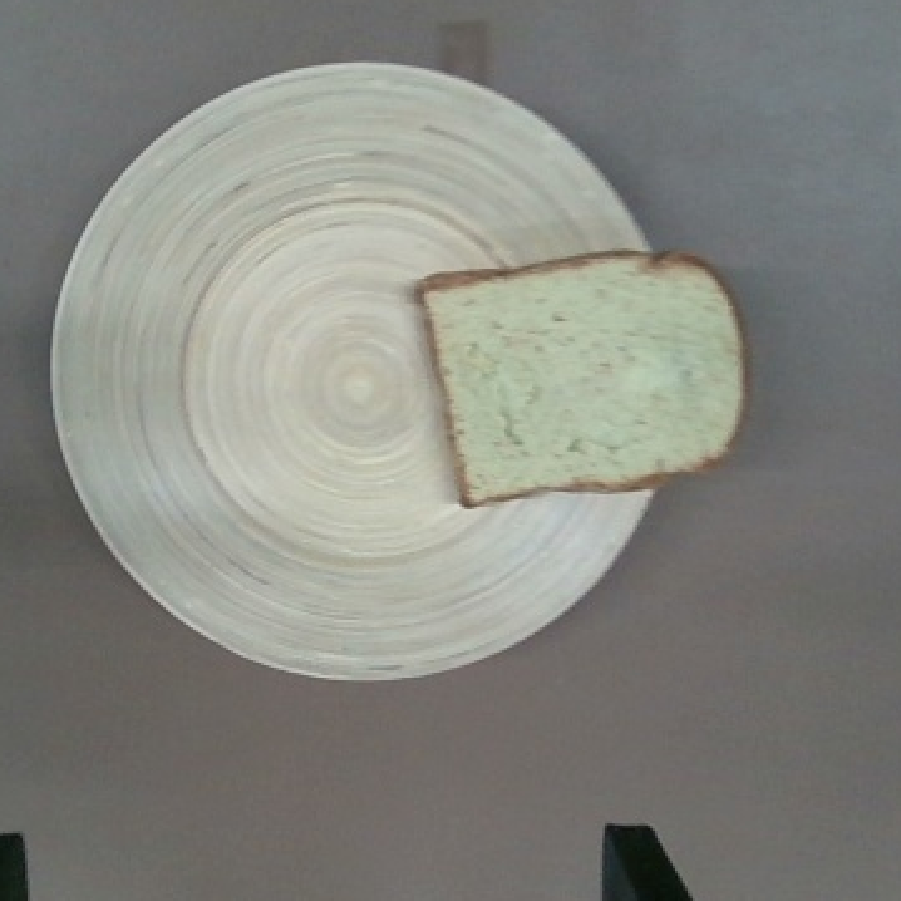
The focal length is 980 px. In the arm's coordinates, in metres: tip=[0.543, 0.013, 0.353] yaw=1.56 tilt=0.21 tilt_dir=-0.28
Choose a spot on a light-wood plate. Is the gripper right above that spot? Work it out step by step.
Light-wood plate: at (277, 370)
Where the gripper would land: (399, 405)
Offset right in the picture ≈ -0.062 m
Offset up in the picture ≈ 0.019 m
Picture right, in the arm's axes = (cos(yaw), sin(yaw)) = (cos(1.56), sin(1.56)) = (0.011, 1.000)
Picture up, in the arm's axes = (-sin(yaw), cos(yaw)) = (-1.000, 0.011)
Move = offset right × picture right + offset up × picture up = -0.062 × (0.011, 1.000) + 0.019 × (-1.000, 0.011) = (-0.020, -0.062) m
New position = tip + move = (0.543, 0.013) + (-0.020, -0.062) = (0.523, -0.049) m
Distance to move = √((-0.020)² + (-0.062)²) = 0.065 m
Lined up (within 0.02 m)? 0.065 ≥ 0.02, so no
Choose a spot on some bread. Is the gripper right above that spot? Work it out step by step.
Bread: at (588, 377)
Where the gripper would land: (399, 405)
Offset right in the picture ≈ 0.089 m
Offset up in the picture ≈ 0.022 m
Picture right, in the arm's axes = (cos(yaw), sin(yaw)) = (cos(1.56), sin(1.56)) = (0.011, 1.000)
Picture up, in the arm's axes = (-sin(yaw), cos(yaw)) = (-1.000, 0.011)
Move = offset right × picture right + offset up × picture up = 0.089 × (0.011, 1.000) + 0.022 × (-1.000, 0.011) = (-0.021, 0.089) m
New position = tip + move = (0.543, 0.013) + (-0.021, 0.089) = (0.522, 0.102) m
Distance to move = √((-0.021)² + 0.089²) = 0.091 m
Lined up (within 0.02 m)? 0.091 ≥ 0.02, so no
